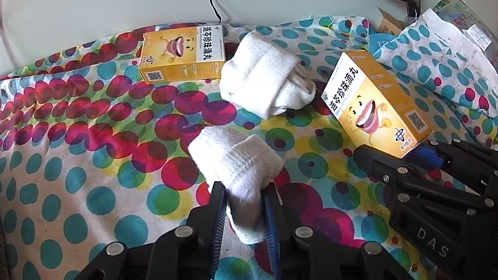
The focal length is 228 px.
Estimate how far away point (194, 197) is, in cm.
15.0
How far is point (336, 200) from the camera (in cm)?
15.0
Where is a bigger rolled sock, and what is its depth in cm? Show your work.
Location: (266, 79)
Edge pixels: (230, 59), (304, 104)
Apparent size = √((304 − 230)² + (104 − 59)²) = 87 px
True size ≈ 7.1 cm
Depth = focal length × true size / apparent size = 228 × 7.1 / 87 = 18.6 cm
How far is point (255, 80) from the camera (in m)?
0.173
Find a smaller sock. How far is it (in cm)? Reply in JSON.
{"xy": [240, 168], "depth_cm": 10.5}
